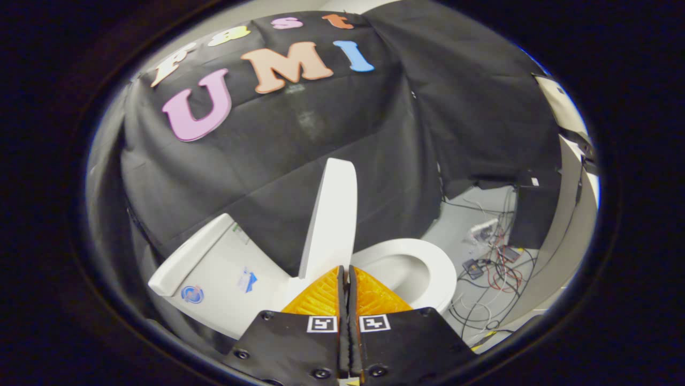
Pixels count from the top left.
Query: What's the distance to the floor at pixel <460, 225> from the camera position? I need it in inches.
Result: 34.7 inches
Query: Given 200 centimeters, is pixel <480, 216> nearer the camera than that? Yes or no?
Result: Yes
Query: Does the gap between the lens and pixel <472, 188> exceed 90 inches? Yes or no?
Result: No
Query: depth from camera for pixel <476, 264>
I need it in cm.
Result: 57.5 centimeters
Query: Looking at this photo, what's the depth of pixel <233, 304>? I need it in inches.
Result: 8.1 inches
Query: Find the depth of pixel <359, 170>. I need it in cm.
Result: 76.1 centimeters
